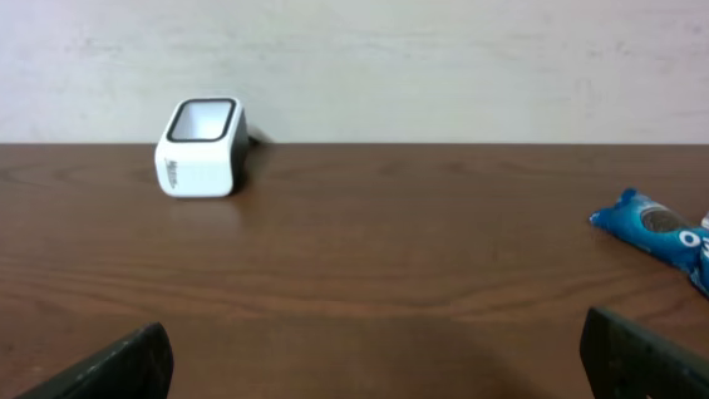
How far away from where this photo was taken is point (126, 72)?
1.945 ft

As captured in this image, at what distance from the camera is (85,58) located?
58.7 cm

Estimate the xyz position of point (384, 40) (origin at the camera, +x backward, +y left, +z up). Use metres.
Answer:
(-0.541, -0.040, 0.211)

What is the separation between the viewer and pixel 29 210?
1.573 ft

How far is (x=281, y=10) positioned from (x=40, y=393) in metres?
0.55

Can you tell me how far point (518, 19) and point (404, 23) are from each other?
14.6 centimetres

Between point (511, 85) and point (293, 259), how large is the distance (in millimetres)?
388

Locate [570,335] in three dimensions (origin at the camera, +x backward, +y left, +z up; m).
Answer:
(-0.295, -0.161, -0.102)

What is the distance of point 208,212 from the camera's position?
0.46 meters

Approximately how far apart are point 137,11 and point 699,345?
698mm

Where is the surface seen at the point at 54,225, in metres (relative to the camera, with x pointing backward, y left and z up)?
(-0.451, 0.328, -0.028)

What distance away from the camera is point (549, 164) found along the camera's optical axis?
537 millimetres

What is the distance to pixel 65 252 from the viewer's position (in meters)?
0.41

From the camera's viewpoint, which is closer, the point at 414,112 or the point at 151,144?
the point at 414,112

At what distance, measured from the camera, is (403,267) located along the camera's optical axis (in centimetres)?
37.0

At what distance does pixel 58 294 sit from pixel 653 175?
66.6 cm

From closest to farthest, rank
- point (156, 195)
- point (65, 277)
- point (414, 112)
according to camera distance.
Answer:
point (65, 277), point (156, 195), point (414, 112)

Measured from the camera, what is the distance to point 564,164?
53.9 cm

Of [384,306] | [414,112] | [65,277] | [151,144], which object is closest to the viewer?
[384,306]

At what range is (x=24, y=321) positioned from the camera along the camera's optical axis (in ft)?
1.08

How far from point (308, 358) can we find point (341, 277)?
0.09 metres

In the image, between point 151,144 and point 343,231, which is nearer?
point 343,231

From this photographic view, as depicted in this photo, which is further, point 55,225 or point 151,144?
point 151,144
